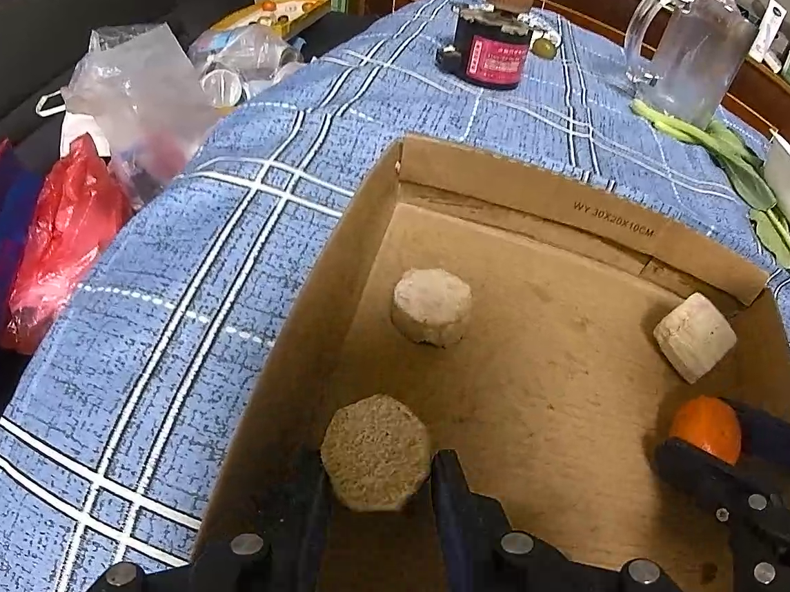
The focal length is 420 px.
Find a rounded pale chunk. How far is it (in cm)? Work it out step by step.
Location: (374, 442)
Edges: (356, 402), (400, 508)
Size in pixels = √((400 − 356)² + (508 − 402)²) = 115 px
Physical size ≈ 3.1 cm
Distance = focal length × physical size / size in pixels = 420 × 3.1 / 115 = 11.3 cm
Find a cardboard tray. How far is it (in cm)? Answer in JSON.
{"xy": [558, 392], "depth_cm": 14.9}
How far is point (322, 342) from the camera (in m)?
0.14
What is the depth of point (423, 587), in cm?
11.3
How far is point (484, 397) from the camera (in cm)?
14.6
